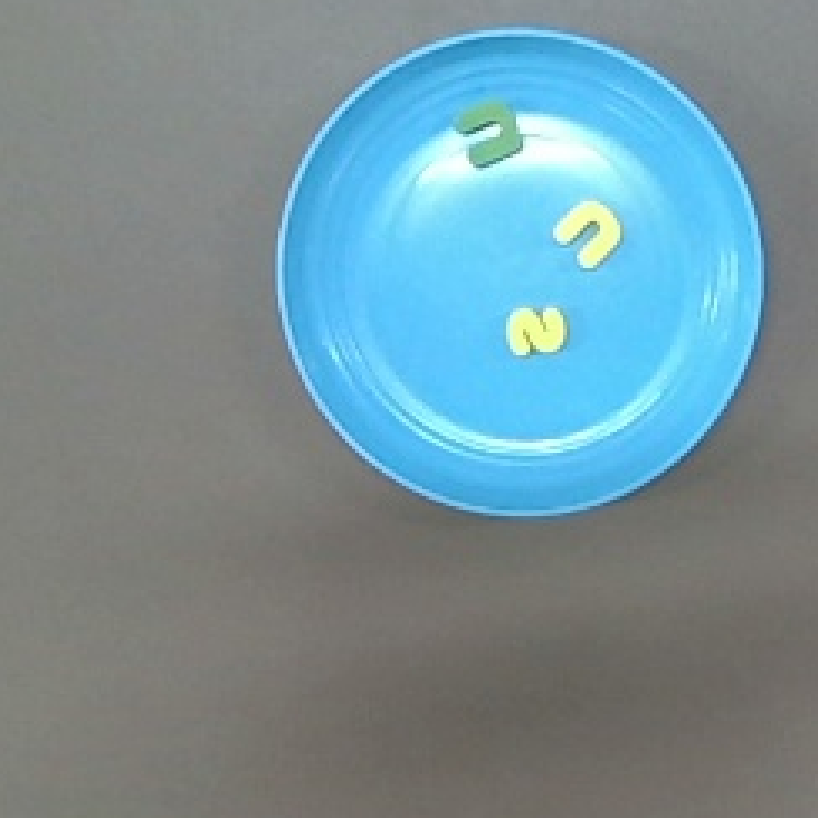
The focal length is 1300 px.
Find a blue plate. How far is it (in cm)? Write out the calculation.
Pixel: (514, 353)
Edge pixels: (279, 273), (762, 273)
Span in the image = 762 − 279 = 483 px
Physical span ≈ 19.6 cm
Depth = focal length × physical span / span in the image = 1300 × 19.6 / 483 = 52.8 cm
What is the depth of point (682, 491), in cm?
57.3
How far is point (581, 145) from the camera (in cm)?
53.3
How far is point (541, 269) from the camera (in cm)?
54.4
